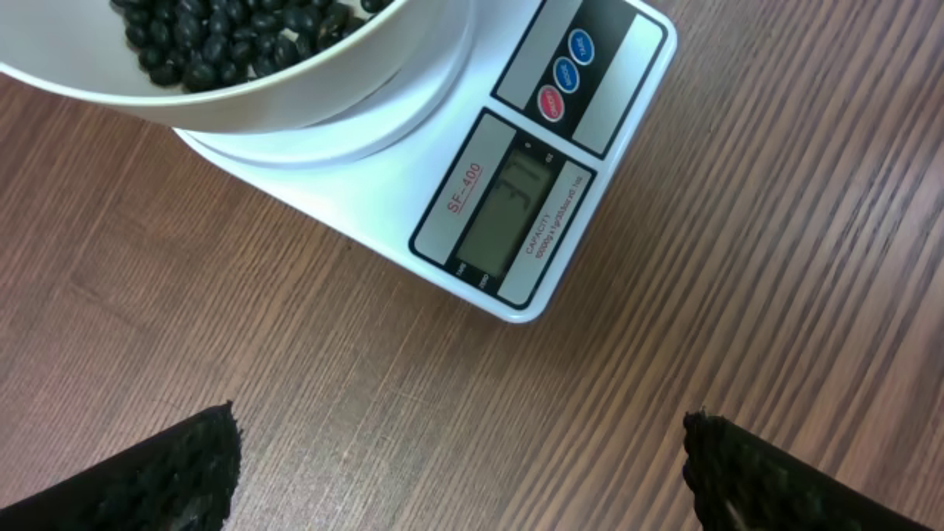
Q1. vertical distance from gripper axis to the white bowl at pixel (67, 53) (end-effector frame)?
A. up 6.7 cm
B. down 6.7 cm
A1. A

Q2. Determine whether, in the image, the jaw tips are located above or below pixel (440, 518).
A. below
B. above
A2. B

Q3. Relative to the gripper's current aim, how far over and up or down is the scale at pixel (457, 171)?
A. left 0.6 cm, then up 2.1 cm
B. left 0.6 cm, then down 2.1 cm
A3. A

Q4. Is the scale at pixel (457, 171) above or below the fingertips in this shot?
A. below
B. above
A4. B

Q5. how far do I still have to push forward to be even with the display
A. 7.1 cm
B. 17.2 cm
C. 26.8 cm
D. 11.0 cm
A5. D

